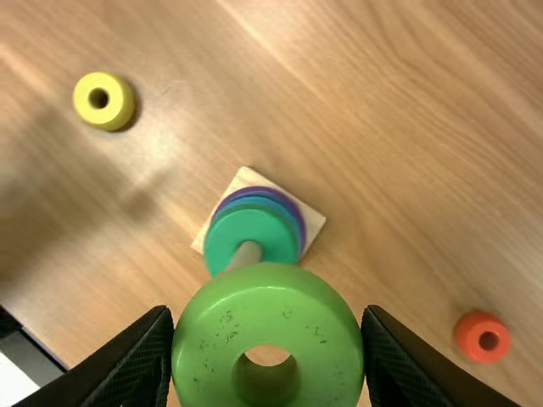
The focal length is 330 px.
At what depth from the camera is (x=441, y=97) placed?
28.4cm

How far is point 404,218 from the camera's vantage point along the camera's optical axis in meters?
0.29

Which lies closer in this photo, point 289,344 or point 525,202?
point 289,344

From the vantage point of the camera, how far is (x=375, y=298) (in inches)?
11.80

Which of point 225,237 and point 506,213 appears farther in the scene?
point 506,213

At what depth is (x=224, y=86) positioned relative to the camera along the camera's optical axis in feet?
0.95

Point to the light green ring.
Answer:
(271, 297)

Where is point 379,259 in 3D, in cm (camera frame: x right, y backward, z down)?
(10.3, -29.7, 4.9)

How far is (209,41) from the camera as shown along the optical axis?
0.938ft

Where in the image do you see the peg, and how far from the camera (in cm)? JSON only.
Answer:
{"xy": [247, 255], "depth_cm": 19.3}

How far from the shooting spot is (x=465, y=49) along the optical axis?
0.28 metres

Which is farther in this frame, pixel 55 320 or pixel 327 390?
pixel 55 320

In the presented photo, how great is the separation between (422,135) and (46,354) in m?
0.44

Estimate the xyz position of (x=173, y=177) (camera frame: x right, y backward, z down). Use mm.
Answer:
(-83, -296, -25)

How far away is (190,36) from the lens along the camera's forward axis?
286 millimetres

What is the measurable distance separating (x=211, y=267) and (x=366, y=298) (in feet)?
0.51

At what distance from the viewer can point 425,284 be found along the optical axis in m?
0.30

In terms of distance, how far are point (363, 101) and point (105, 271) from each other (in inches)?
11.00

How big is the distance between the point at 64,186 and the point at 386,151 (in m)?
0.29
